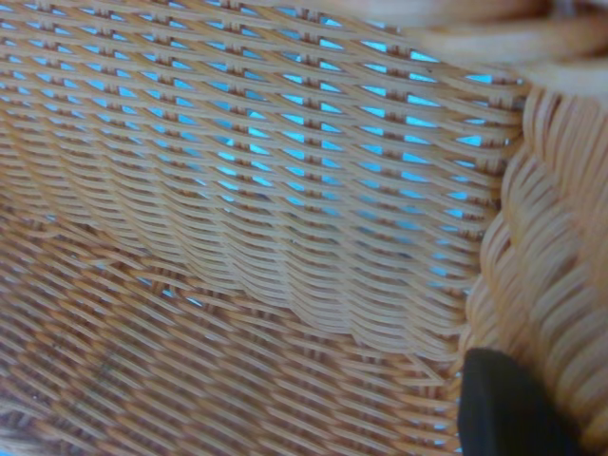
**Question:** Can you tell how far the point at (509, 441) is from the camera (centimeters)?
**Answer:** 8.8 cm

